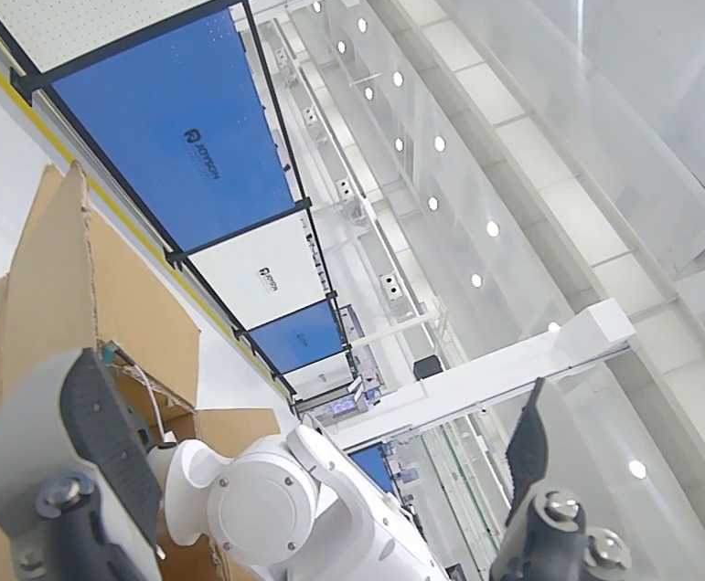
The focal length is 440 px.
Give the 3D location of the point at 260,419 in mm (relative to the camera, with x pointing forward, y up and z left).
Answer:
(602, -184, 131)

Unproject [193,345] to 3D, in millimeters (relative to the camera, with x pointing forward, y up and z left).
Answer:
(592, -75, 221)

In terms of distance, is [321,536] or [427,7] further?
[427,7]

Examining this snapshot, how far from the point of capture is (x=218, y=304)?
4.06 m

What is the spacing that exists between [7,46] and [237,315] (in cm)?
275.3

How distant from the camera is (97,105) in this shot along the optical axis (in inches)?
90.57

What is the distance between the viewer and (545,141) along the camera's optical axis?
26.332ft

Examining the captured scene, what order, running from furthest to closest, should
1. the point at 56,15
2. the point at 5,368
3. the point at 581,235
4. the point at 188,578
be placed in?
the point at 581,235, the point at 56,15, the point at 188,578, the point at 5,368

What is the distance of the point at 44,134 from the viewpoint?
6.980ft

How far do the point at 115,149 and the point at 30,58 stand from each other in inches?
23.20

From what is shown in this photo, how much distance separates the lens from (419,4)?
9.31m

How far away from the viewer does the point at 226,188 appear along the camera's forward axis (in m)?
3.06

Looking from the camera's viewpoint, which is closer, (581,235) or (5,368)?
(5,368)

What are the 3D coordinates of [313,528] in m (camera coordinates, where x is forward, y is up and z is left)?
(0.299, -0.175, 0.028)

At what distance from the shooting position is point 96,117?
2.34 m

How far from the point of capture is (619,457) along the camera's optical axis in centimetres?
678.6

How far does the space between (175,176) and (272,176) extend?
2.161ft

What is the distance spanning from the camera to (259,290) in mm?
4099

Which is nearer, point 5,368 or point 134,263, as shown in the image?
point 5,368

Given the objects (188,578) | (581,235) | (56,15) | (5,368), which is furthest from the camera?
(581,235)

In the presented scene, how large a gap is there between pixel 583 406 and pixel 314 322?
5.00 meters

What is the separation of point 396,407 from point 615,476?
357.1 centimetres

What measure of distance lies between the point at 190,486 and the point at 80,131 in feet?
8.76
